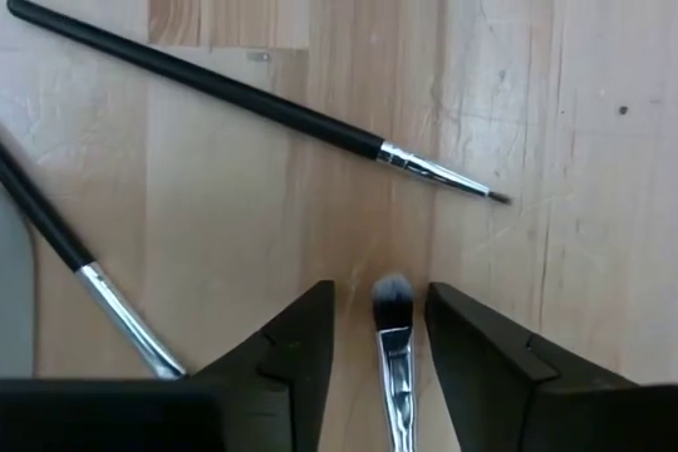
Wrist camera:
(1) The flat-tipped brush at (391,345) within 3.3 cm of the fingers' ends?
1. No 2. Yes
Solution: 2
